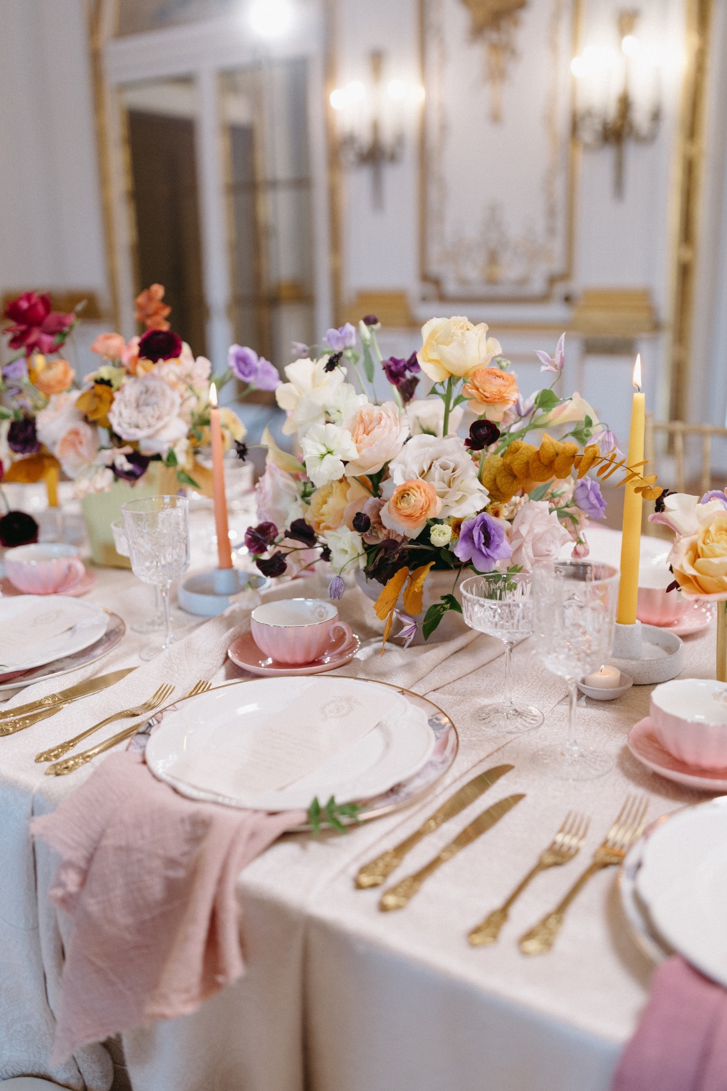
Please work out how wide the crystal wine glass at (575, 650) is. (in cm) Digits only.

6.8

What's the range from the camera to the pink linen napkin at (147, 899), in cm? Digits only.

116.4

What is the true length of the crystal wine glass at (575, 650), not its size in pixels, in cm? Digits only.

20.5

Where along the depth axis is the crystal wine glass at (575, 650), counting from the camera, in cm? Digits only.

125.9

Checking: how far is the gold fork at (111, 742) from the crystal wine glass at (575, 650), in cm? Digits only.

47.1

